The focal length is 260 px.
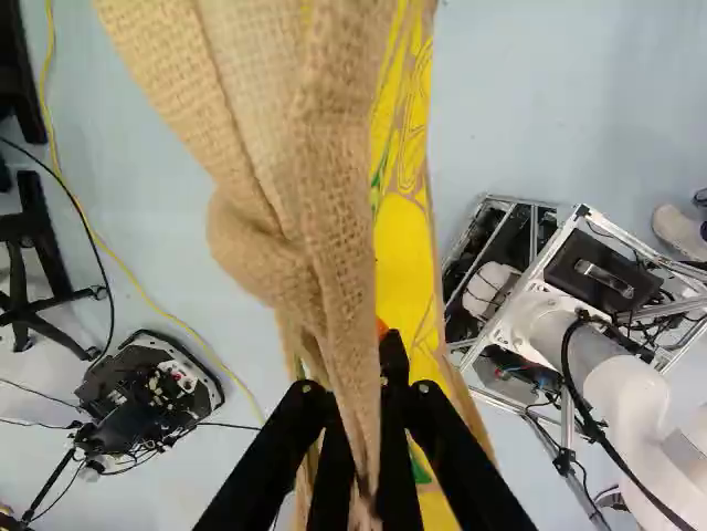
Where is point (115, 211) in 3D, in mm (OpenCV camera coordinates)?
(-1002, -260, 1039)

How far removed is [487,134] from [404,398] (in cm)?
109.8

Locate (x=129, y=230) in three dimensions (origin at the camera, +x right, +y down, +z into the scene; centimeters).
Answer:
(-96.3, -18.8, 106.5)

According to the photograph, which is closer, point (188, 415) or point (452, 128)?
point (452, 128)

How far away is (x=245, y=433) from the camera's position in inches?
56.19

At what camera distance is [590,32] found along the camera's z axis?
821 mm

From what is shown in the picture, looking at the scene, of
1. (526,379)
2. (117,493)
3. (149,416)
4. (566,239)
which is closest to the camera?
(566,239)

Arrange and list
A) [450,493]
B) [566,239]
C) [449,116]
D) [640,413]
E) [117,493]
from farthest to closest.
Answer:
[117,493] > [449,116] > [566,239] > [640,413] > [450,493]

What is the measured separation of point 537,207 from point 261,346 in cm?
123.5

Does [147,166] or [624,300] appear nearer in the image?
[624,300]

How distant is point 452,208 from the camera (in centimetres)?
103.2

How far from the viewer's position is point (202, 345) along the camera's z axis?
1256 mm

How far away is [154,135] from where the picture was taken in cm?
94.1

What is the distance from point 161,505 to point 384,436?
2.510 m

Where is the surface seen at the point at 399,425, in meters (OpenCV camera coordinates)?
(0.015, 0.060, 0.105)

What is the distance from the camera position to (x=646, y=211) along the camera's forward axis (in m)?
1.024

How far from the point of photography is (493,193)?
3.326ft

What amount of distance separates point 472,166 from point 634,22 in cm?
69.3

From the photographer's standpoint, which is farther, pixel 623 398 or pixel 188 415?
pixel 188 415

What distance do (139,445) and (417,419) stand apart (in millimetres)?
1576

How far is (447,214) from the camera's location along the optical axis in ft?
3.415

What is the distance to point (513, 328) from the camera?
65.2 cm

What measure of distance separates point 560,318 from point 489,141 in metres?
0.699
